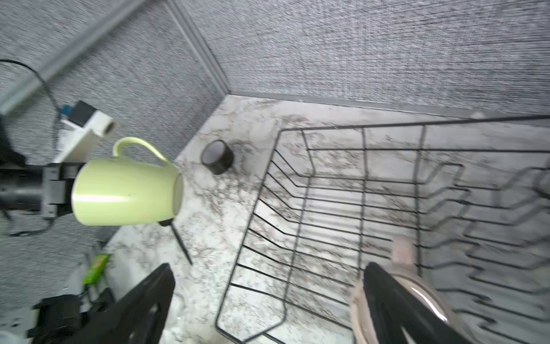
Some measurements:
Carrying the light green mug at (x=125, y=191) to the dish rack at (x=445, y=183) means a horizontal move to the right in the frame.
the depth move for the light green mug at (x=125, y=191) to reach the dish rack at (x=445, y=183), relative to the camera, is farther
